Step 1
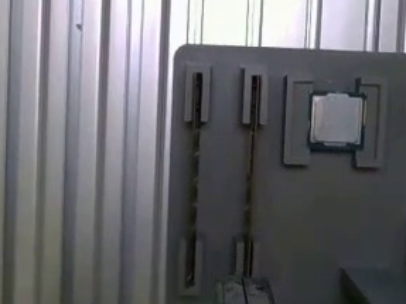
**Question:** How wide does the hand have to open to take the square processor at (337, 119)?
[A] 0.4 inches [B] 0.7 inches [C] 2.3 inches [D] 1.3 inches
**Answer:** D

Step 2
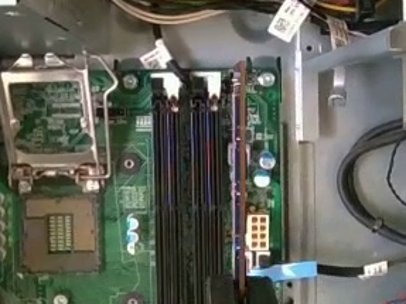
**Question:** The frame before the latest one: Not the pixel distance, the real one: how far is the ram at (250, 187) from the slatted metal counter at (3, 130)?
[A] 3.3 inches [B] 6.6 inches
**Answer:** B

